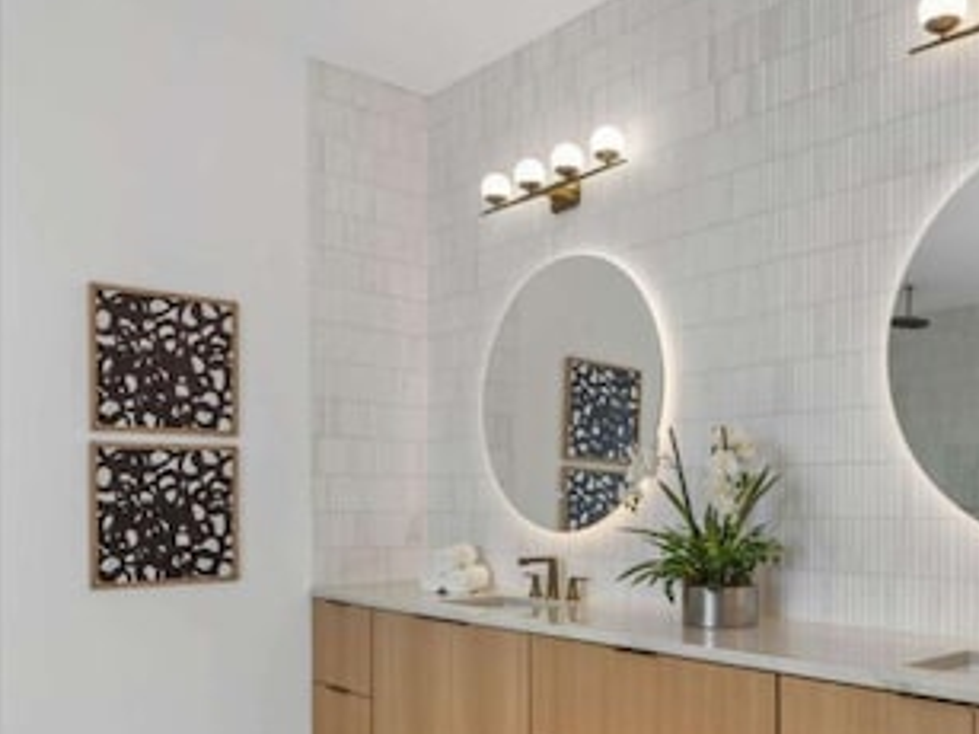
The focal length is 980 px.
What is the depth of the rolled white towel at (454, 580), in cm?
371.1
